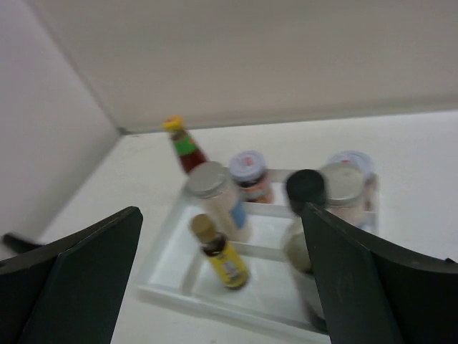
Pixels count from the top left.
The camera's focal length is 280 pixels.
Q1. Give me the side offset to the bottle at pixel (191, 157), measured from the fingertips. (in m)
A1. Left 0.062 metres

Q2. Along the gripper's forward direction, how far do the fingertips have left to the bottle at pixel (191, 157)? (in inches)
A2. Approx. 10.4 inches

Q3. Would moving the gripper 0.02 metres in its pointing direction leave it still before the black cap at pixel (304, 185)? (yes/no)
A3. Yes

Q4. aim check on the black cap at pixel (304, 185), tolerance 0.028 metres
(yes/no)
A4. No

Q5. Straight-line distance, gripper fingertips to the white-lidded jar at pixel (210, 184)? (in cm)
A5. Approx. 23.1 centimetres

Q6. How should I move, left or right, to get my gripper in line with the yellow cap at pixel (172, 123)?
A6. Left

